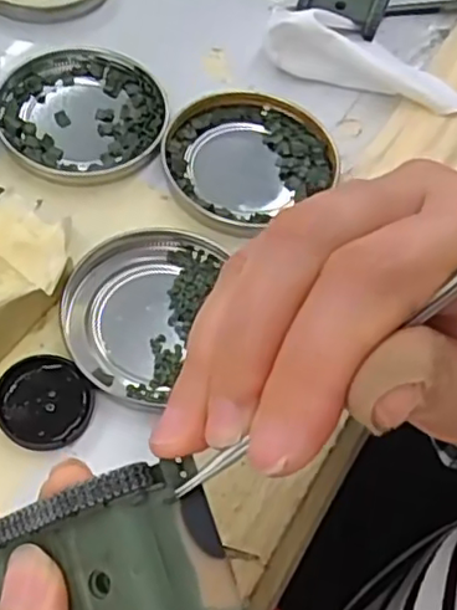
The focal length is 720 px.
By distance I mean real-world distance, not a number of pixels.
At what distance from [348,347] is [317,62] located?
259 mm

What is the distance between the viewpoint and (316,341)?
143 millimetres

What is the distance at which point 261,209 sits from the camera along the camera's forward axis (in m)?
0.324

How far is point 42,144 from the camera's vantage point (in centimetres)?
32.5

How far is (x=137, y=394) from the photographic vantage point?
0.896ft

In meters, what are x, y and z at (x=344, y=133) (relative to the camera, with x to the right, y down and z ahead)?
(0.055, -0.083, 0.360)

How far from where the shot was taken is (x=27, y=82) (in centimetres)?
34.6

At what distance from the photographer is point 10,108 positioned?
1.105 feet

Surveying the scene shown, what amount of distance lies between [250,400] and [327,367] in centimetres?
2.0

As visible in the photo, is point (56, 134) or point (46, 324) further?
point (56, 134)

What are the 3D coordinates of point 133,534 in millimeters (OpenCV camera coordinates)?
(-21, 50, 154)

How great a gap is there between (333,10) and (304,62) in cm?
4.0

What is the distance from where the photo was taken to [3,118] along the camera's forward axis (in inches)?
13.07

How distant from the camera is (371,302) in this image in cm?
14.3

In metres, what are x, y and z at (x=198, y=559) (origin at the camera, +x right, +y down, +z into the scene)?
(-0.007, 0.055, 0.155)

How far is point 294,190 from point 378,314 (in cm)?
19.7

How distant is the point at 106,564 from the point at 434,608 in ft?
0.592

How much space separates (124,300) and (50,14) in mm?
172

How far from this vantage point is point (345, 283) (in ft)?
0.471
